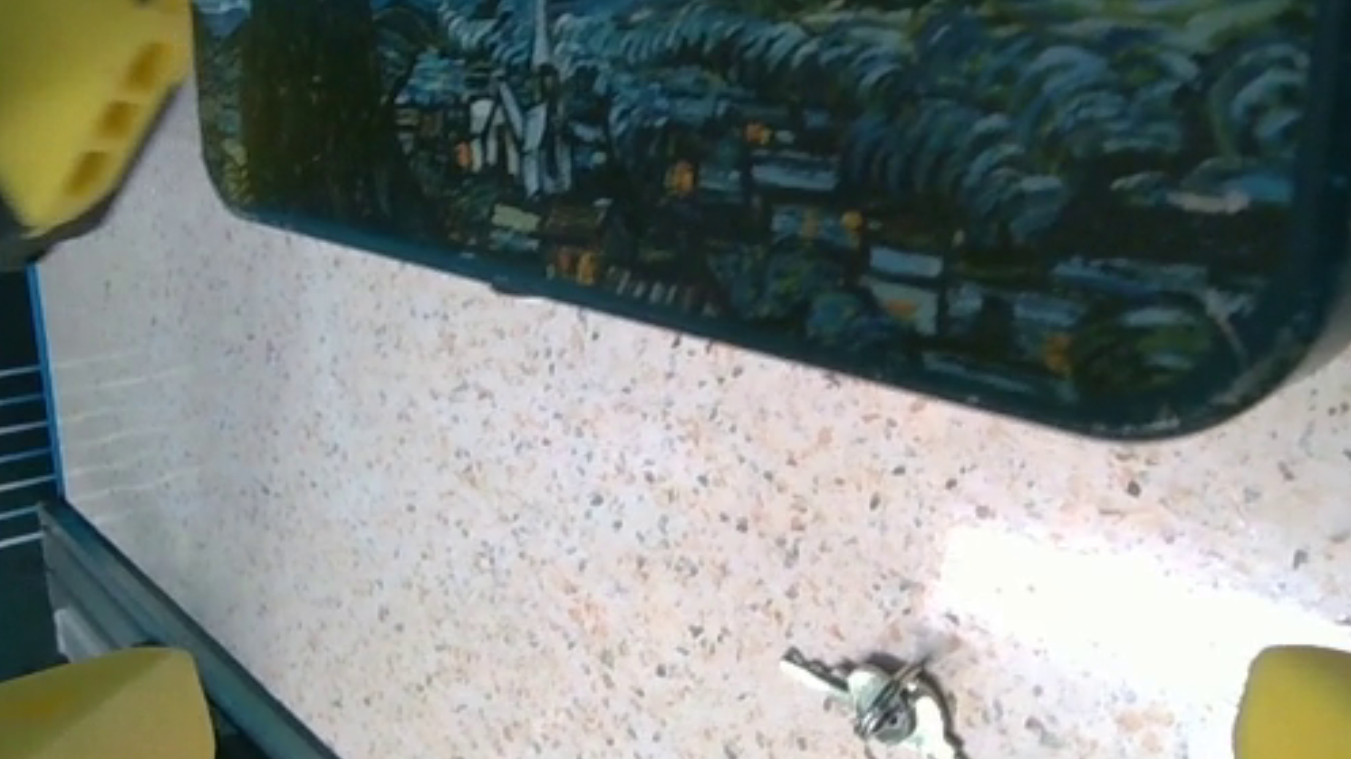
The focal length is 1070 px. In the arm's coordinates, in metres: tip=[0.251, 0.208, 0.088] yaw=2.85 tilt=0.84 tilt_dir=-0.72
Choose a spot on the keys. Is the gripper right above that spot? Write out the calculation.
Keys: at (901, 700)
Spot straight below the gripper: (1128, 490)
Offset right in the picture ~ -0.036 m
Offset up in the picture ~ -0.045 m
Picture right, in the arm's axes = (cos(yaw), sin(yaw)) = (cos(2.85), sin(2.85)) = (-0.958, 0.287)
Picture up, in the arm's axes = (-sin(yaw), cos(yaw)) = (-0.287, -0.958)
Move = offset right * picture right + offset up * picture up = -0.036 * (-0.958, 0.287) + (-0.045) * (-0.287, -0.958) = (0.047, 0.033) m
Goal = tip + move = (0.251, 0.208) + (0.047, 0.033) = (0.298, 0.241) m
Length of the move = sqrt(0.047**2 + 0.033**2) = 0.057 m
Lined up (within 0.02 m)? 0.057 >= 0.02, so no
